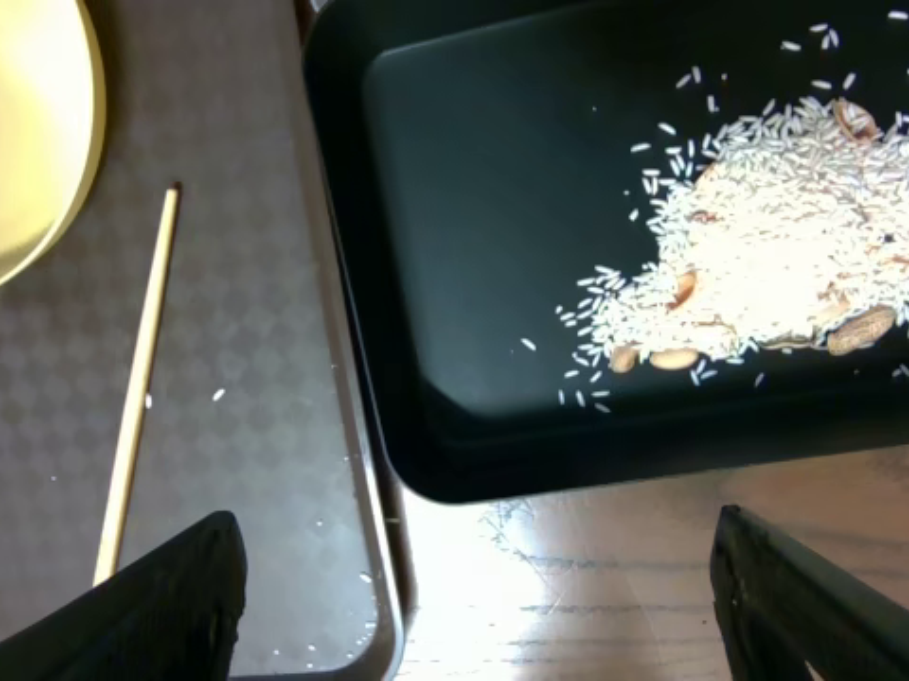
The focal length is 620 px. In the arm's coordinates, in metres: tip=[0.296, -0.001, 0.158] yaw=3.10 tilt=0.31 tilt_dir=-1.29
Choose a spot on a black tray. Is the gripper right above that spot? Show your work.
Black tray: pixel (491, 97)
Going straight down, the gripper lands at: (507, 366)
Error right in the picture: about -0.007 m
Error up in the picture: about 0.109 m
Picture right, in the arm's axes = (cos(yaw), sin(yaw)) = (cos(3.10), sin(3.10)) = (-0.999, 0.042)
Picture up, in the arm's axes = (-sin(yaw), cos(yaw)) = (-0.042, -0.999)
Move = error right * picture right + error up * picture up = -0.007 * (-0.999, 0.042) + 0.109 * (-0.042, -0.999) = (0.002, -0.109) m
New position = tip + move = (0.296, -0.001) + (0.002, -0.109) = (0.298, -0.110) m
Distance to move = sqrt(0.002^2 + (-0.109)^2) = 0.109 m
Lined up (within 0.02 m)? 0.109 >= 0.02, so no
